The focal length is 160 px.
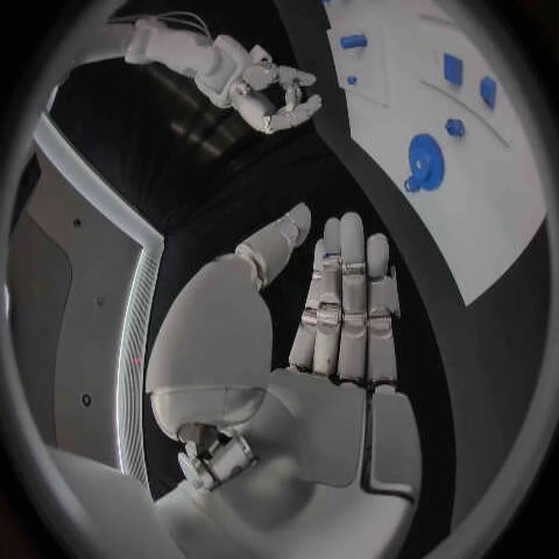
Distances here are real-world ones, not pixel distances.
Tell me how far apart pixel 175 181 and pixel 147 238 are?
1.880 ft

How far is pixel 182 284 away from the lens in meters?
1.11

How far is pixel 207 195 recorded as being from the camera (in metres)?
1.32

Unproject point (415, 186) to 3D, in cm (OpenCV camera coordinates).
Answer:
(19.1, -10.7, 16.5)

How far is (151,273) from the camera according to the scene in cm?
129.1

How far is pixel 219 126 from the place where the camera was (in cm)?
92.1

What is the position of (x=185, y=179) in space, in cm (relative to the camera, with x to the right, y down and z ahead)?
(-86.2, -71.2, 115.0)

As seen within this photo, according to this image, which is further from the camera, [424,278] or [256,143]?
[256,143]

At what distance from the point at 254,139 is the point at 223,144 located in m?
0.26

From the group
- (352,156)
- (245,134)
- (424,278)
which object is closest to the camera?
(424,278)

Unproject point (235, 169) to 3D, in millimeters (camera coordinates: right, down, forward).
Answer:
(-408, -773, 1225)

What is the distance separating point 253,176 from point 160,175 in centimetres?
85.3

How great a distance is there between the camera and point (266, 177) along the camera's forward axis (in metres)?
1.09

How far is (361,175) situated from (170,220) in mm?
1740

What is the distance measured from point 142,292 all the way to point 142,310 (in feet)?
0.45

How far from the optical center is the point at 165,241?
4.898 ft

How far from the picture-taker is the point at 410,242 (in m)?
0.25

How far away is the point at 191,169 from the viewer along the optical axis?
1105mm

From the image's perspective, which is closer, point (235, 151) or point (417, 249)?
point (417, 249)

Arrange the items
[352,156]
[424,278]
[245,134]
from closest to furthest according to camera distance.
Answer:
[424,278]
[352,156]
[245,134]

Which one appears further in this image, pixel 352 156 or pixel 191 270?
pixel 191 270

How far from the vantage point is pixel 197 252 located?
115.5cm

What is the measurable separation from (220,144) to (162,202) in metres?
0.74
